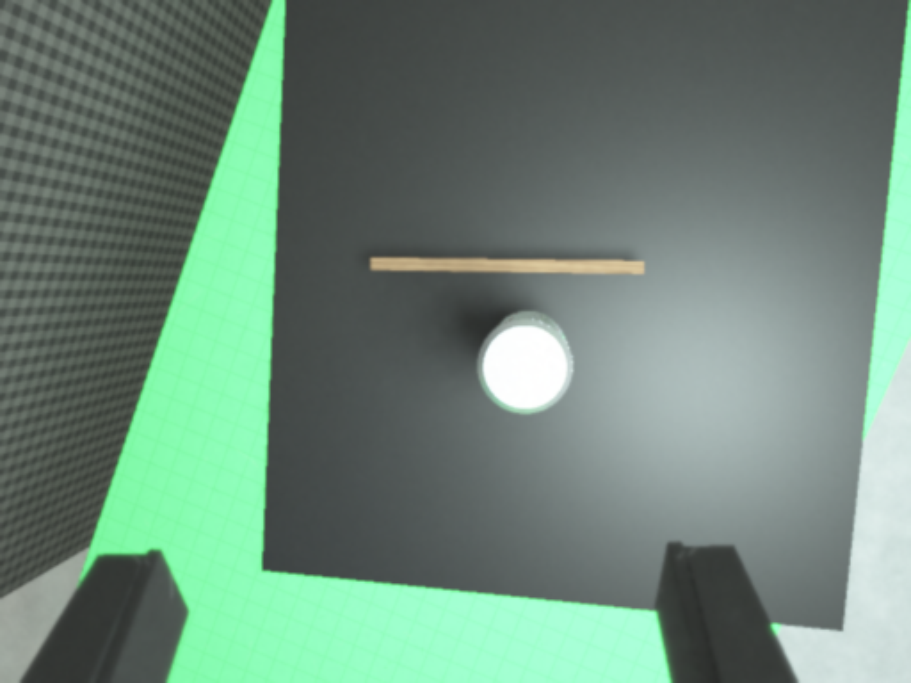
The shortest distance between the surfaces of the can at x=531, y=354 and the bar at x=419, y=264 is 2.8 cm.
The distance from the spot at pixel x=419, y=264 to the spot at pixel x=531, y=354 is 14.8 cm.
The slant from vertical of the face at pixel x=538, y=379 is 90°.
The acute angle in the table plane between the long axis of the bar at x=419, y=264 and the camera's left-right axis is 1°.
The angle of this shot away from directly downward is 8°.
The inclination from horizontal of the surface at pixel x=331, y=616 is 0°.
